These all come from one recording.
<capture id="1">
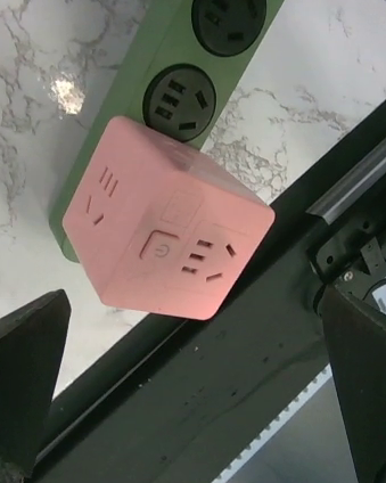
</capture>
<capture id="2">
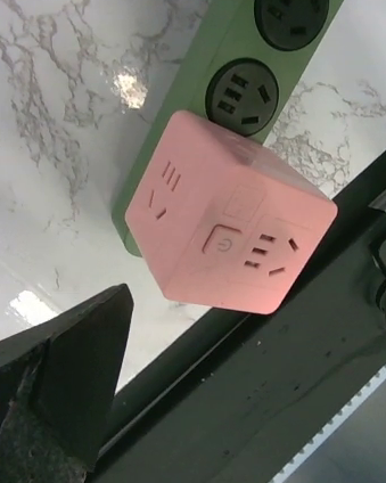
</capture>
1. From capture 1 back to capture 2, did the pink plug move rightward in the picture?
yes
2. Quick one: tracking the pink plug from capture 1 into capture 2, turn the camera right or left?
right
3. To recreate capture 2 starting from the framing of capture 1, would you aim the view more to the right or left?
left
